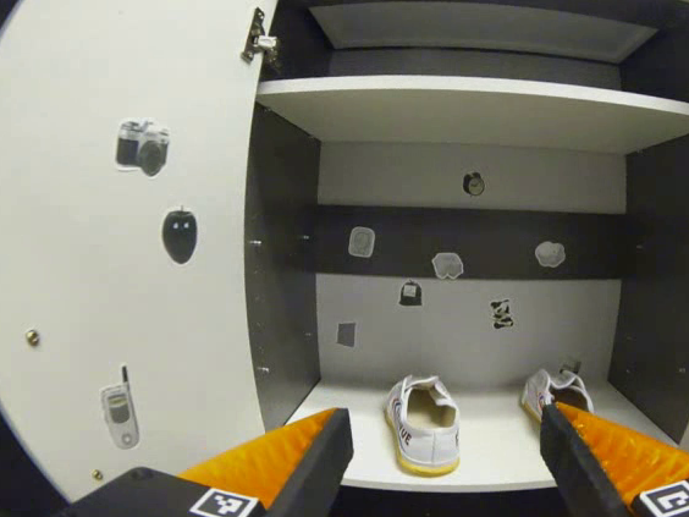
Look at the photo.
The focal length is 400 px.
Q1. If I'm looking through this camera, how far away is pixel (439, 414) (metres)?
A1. 0.423

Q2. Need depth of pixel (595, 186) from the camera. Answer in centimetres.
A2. 49.4

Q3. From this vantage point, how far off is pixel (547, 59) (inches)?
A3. 18.6

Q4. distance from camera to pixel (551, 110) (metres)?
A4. 0.327

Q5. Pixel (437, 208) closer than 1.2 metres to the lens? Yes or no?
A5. Yes

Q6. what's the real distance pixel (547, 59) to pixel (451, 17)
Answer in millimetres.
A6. 195

